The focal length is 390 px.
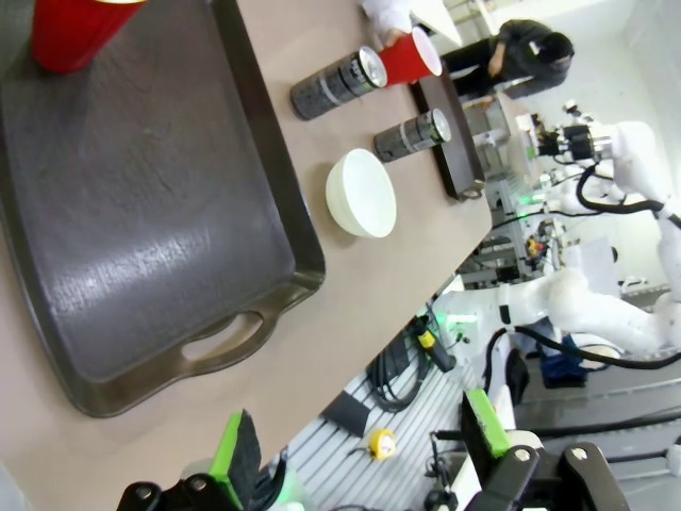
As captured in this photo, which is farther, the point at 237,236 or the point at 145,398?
the point at 237,236

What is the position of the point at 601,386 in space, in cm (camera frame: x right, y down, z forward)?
(235.9, 113.2, 279.2)

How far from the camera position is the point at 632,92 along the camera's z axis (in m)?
3.138

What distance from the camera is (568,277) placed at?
0.820m

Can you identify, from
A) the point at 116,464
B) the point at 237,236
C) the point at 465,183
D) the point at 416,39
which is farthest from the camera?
the point at 465,183

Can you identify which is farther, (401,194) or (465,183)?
(465,183)

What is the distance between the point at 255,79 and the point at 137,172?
176 millimetres

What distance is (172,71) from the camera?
316 mm

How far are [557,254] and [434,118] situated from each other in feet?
7.907

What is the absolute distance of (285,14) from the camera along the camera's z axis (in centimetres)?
47.6

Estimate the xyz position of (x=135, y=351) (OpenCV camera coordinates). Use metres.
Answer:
(-0.154, 0.068, 0.257)

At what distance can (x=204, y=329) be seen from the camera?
1.021 feet

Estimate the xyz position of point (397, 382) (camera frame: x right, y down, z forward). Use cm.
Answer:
(12.3, 26.1, 79.9)

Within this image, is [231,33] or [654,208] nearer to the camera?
[231,33]

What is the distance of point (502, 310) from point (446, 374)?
225 mm

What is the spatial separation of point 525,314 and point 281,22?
84.3cm

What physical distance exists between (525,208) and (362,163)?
2.127 metres

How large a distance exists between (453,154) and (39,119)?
88.4 cm

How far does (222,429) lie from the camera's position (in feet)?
1.003

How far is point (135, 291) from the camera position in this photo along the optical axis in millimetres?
266

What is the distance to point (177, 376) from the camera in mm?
258

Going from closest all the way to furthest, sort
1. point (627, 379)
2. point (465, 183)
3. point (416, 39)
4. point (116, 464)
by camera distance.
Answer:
point (116, 464) → point (416, 39) → point (465, 183) → point (627, 379)

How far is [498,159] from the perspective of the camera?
2.510m
